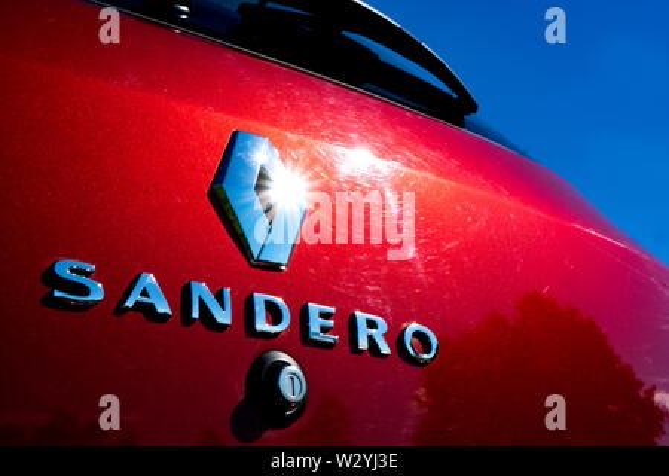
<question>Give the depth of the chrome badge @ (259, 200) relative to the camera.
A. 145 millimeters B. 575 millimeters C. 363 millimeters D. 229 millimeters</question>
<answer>B</answer>
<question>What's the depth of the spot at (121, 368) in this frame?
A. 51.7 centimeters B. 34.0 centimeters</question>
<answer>A</answer>
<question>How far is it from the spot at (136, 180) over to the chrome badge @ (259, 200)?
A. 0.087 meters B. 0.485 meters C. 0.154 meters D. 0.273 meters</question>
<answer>A</answer>
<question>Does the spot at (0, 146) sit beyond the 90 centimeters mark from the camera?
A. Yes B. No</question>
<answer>B</answer>
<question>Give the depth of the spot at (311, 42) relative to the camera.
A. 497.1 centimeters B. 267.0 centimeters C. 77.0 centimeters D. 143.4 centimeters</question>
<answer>C</answer>
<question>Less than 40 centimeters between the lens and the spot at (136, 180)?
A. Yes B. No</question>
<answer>B</answer>
